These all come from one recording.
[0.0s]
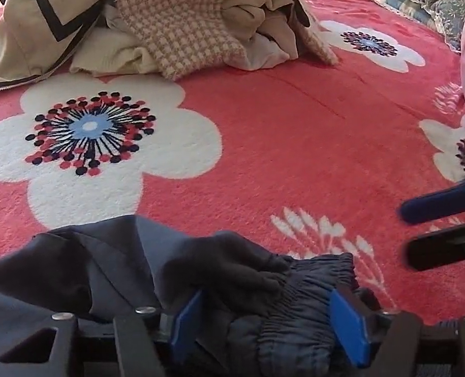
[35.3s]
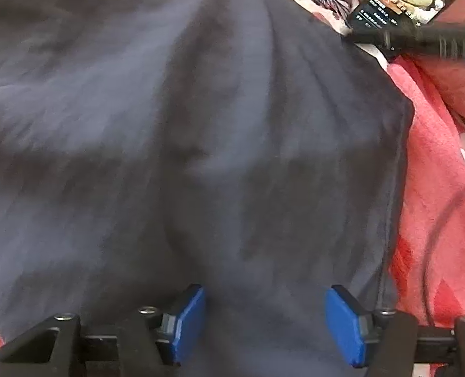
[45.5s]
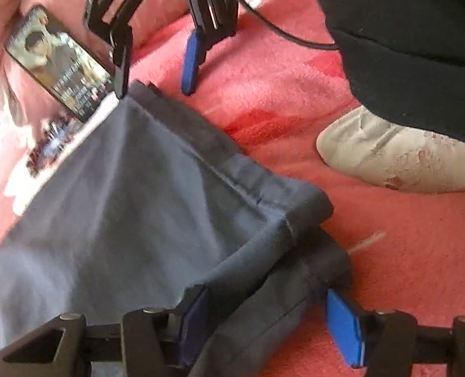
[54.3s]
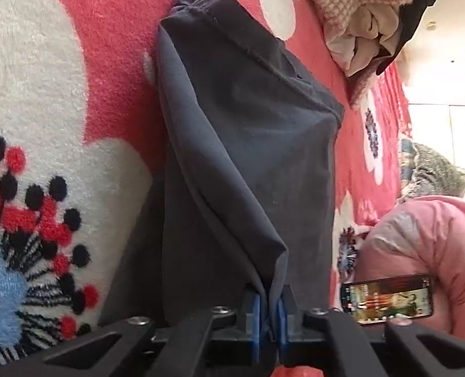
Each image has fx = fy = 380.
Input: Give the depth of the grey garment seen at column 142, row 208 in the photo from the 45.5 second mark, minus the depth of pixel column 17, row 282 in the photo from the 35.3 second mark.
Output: 11.7 cm
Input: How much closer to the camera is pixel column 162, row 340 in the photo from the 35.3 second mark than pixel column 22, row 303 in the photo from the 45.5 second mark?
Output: 15.2 cm
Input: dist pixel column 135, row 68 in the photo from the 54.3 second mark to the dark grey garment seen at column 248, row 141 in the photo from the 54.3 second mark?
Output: ~7.7 cm
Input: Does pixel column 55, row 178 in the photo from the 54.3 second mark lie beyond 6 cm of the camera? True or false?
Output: true
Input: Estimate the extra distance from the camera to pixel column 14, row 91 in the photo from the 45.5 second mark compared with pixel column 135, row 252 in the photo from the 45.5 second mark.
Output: ~21.8 cm
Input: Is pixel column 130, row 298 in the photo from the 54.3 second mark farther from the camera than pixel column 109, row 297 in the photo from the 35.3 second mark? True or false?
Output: true
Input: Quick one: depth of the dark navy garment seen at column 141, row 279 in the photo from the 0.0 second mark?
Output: ~18.6 cm
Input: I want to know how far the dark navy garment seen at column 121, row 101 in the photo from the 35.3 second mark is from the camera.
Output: ~17.2 cm
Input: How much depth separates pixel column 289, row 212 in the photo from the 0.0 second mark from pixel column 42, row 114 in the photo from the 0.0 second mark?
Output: ~5.0 cm
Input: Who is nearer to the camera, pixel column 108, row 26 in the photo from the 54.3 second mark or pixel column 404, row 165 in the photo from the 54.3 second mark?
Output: pixel column 108, row 26 in the photo from the 54.3 second mark
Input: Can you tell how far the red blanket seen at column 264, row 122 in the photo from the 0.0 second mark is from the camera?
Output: ~39.7 cm
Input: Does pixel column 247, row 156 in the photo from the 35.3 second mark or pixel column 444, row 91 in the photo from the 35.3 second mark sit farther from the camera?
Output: pixel column 444, row 91 in the photo from the 35.3 second mark
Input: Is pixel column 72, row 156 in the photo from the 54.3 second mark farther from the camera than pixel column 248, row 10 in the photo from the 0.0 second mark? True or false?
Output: false
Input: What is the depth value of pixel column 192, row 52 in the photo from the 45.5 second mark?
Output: ~30.8 cm
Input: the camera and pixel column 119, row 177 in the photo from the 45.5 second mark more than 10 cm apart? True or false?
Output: true
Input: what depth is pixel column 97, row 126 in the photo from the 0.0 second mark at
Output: ~34.7 cm
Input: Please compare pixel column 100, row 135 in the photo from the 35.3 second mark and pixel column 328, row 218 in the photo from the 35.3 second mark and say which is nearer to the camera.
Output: pixel column 100, row 135 in the photo from the 35.3 second mark
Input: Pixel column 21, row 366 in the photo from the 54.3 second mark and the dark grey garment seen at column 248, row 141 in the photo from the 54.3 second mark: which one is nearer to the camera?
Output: pixel column 21, row 366 in the photo from the 54.3 second mark
